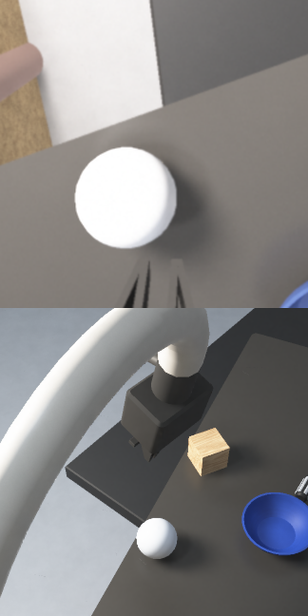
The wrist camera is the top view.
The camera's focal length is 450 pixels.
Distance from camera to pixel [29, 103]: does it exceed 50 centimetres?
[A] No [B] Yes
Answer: B
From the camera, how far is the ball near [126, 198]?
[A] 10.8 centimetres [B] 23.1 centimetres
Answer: B
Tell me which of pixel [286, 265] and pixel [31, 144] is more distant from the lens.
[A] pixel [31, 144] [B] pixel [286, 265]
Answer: A
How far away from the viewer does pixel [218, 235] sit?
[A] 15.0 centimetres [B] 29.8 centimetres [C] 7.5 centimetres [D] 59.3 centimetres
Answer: B
